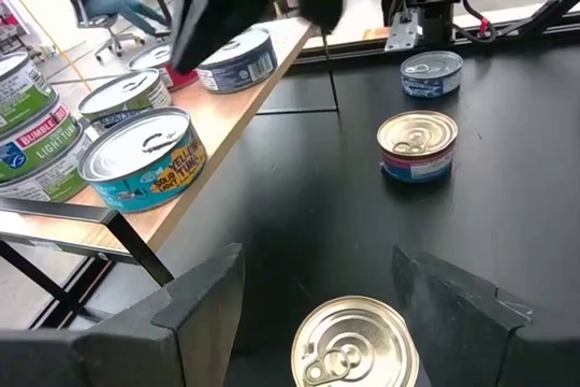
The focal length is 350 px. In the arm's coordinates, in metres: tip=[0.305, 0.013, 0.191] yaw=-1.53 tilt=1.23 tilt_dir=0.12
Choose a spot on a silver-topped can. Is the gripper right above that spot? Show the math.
Silver-topped can: at (352, 347)
Where the gripper would land: below the image
Gap right in the image ≈ 0.000 m
Gap up in the image ≈ 0.045 m
Image right, in the arm's axes = (cos(yaw), sin(yaw)) = (cos(-1.53), sin(-1.53)) = (0.041, -0.999)
Image up, in the arm's axes = (-sin(yaw), cos(yaw)) = (0.999, 0.041)
Move = gap right · image right + gap up · image up = 0.000 · (0.041, -0.999) + 0.045 · (0.999, 0.041) = (0.045, 0.002) m
New position = tip + move = (0.305, 0.013) + (0.045, 0.002) = (0.350, 0.015) m
Length of the move = √(0.045² + 0.002²) = 0.045 m
Lined up (within 0.02 m)? 0.045 ≥ 0.02, so no
